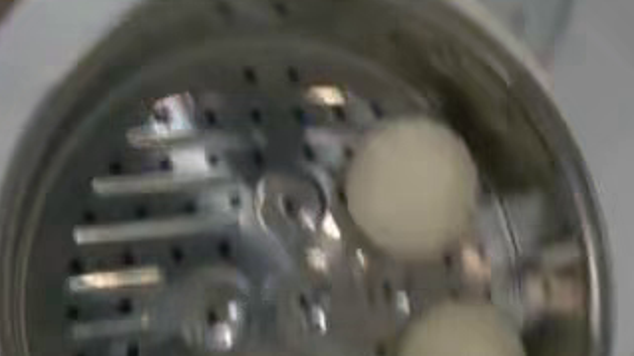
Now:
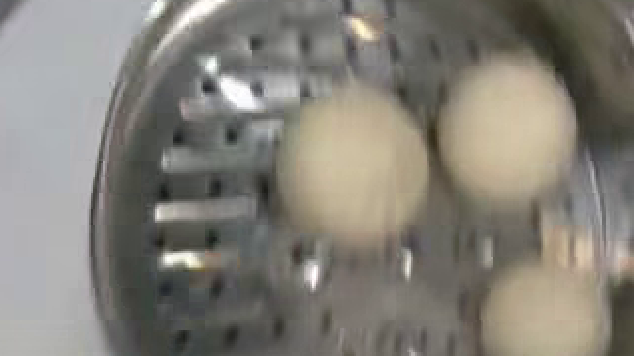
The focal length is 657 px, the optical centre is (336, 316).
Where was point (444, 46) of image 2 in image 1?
[349, 111]
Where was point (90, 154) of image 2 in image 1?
hidden
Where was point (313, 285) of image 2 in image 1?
[228, 345]
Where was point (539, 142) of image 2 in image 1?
[442, 193]
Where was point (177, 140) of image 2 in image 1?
[89, 216]
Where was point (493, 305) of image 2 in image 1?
[412, 349]
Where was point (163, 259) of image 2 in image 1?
[78, 328]
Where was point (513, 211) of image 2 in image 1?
[426, 259]
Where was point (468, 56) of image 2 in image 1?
[373, 120]
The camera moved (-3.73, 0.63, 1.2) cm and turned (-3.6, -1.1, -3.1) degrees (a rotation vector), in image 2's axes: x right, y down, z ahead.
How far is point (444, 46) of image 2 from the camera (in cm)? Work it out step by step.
Match in image 1: (349, 111)
Lens distortion: small
With the camera's turn undone = (349, 111) rotated by (3.6, 1.1, 3.1) degrees = (375, 66)
Shift in x = 375 - 444 = -69 px
Pixels from centre = 375 - 336 = 39 px
Depth = (focal length * move right - pixels from centre * move ahead) / shift = (657 * (-3.73) - 39 * 1.2) / (-69) = (-2450.61 - 46.8) / (-69) = -2497.41 / (-69) = 36.2 cm
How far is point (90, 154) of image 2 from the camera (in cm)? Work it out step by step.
Match in image 1: hidden, so can't triangulate
Depth by eye ~ 43.1 cm
